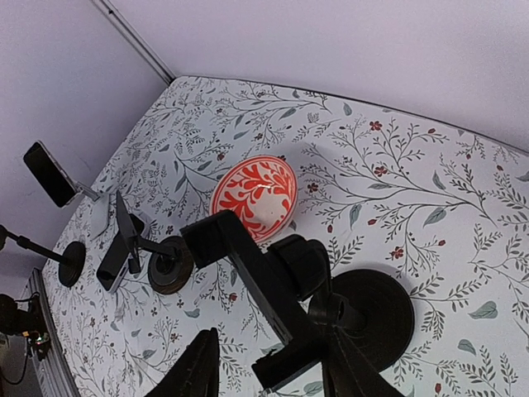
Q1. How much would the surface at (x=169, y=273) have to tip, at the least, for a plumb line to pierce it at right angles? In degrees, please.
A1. 9

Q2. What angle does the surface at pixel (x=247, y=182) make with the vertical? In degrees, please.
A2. 28

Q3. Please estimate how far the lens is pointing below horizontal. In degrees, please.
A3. 51

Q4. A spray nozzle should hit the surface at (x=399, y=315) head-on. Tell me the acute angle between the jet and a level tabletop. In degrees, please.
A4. 88

